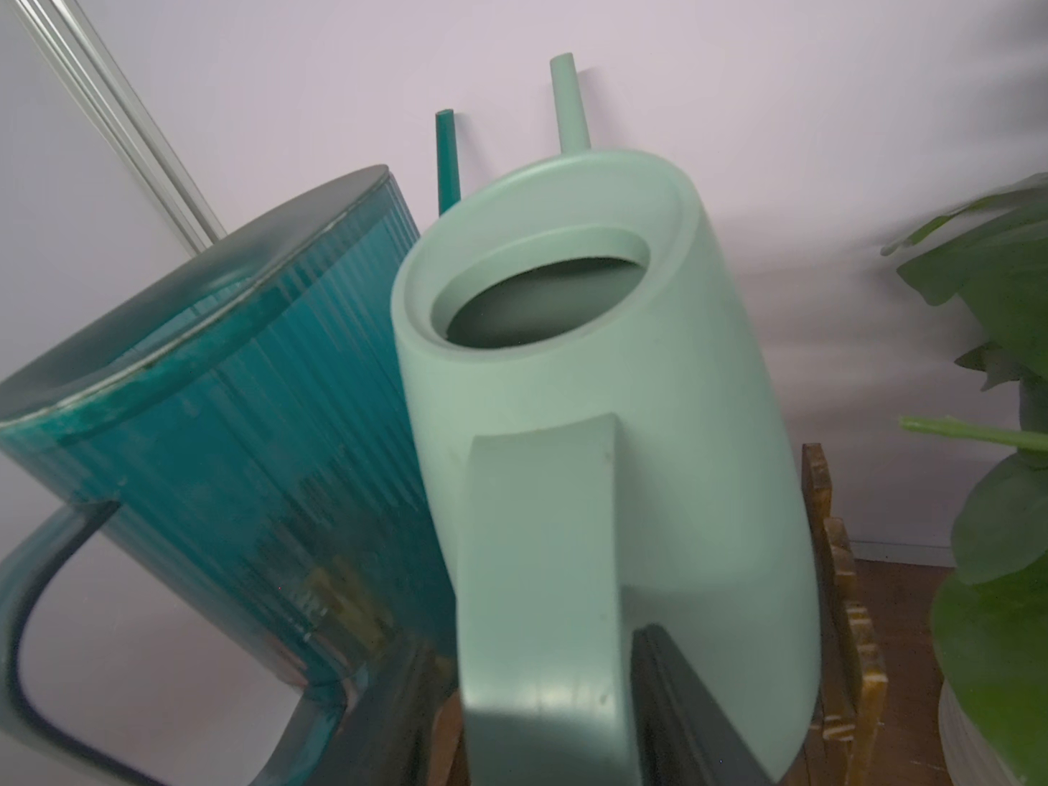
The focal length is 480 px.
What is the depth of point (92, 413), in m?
0.12
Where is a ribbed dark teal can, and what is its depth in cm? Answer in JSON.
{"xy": [223, 425], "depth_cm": 13.7}
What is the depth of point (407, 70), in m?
0.33
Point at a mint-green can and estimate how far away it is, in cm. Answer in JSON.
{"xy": [590, 410], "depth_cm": 9.0}
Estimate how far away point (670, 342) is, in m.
0.09
